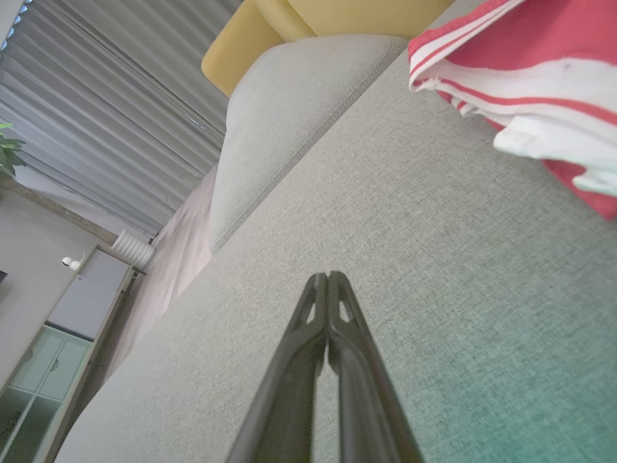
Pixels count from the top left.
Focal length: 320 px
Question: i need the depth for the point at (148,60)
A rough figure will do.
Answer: approximately 3.2 m

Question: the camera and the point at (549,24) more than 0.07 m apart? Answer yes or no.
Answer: yes

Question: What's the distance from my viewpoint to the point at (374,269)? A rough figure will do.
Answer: approximately 0.2 m

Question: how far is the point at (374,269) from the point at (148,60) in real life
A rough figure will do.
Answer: approximately 3.7 m

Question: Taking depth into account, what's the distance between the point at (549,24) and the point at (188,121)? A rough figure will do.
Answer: approximately 3.7 m

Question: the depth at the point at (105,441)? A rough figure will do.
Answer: approximately 0.3 m

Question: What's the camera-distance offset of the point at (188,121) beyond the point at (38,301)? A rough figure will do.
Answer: approximately 1.0 m

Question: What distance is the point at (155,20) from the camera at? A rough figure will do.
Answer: approximately 3.0 m

